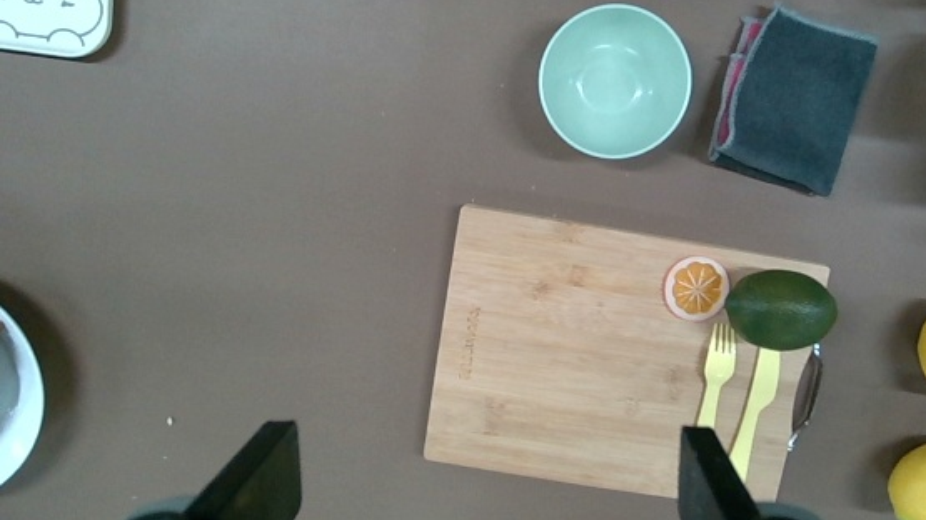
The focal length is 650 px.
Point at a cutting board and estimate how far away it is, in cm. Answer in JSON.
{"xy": [569, 379], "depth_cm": 57.9}
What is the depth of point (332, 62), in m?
0.560
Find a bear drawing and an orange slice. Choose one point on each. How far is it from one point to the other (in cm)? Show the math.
Bear drawing: at (50, 2), depth ≈ 54.9 cm
Orange slice: at (694, 285), depth ≈ 56.3 cm
Difference in the image plane ≈ 60.7 cm
Depth difference = 56.3 − 54.9 = 1.4 cm
Straight-line distance = √(difference in the image plane² + depth difference²) = √(60.7² + 1.4²) = 60.7 cm
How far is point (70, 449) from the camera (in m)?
0.604
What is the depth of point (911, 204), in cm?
57.3
